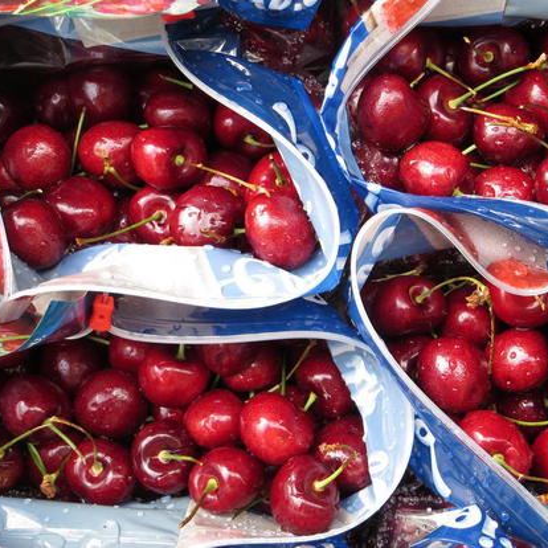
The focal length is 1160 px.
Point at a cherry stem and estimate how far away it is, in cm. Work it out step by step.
Location: (501, 77)
Opposite edges: (448, 103), (547, 57)
Apparent size = √((547 - 448)² + (103 - 57)²) = 109 px
Real size ≈ 3.5 cm
Distance = focal length × real size / apparent size = 1160 × 3.5 / 109 = 37.2 cm
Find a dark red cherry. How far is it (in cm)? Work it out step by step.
Location: (453, 375)
Opposite edges: (428, 343), (479, 405)
Apparent size = √((479 - 428)² + (405 - 343)²) = 80 px
Real size ≈ 2.5 cm
Distance = focal length × real size / apparent size = 1160 × 2.5 / 80 = 36.2 cm
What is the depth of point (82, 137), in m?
0.383
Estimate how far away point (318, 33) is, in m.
0.389
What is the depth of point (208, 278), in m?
0.350
